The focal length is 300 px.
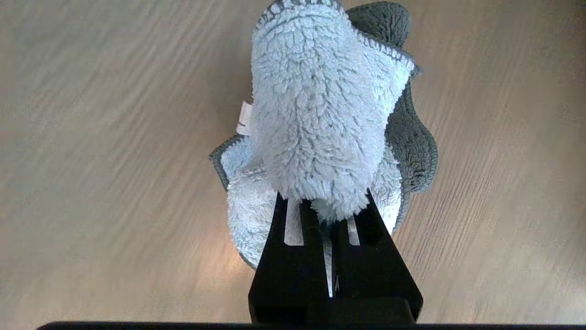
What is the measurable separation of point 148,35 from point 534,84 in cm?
31.9

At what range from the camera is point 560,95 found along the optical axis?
0.271m

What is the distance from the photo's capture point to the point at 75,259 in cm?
21.4

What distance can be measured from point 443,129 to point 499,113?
0.059m

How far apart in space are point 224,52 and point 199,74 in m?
0.023

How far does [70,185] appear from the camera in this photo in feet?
0.665

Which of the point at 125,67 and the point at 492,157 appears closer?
the point at 125,67

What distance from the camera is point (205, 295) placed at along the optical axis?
0.771ft

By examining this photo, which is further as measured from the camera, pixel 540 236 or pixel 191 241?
pixel 540 236

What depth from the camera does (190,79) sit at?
20.3 cm

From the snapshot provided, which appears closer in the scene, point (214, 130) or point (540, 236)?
point (214, 130)

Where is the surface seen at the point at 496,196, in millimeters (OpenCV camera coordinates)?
(195, 25, 282)

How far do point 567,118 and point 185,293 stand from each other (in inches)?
14.83

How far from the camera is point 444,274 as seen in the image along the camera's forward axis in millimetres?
289

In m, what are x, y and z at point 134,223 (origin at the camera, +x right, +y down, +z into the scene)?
(-0.116, 0.039, 0.217)

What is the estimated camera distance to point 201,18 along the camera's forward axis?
7.76 inches

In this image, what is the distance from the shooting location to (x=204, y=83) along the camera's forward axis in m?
0.205

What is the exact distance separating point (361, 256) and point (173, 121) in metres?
0.172

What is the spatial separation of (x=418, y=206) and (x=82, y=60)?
277 millimetres

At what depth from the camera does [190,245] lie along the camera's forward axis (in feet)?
0.744

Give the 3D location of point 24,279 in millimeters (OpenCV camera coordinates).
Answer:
(-191, 77, 210)
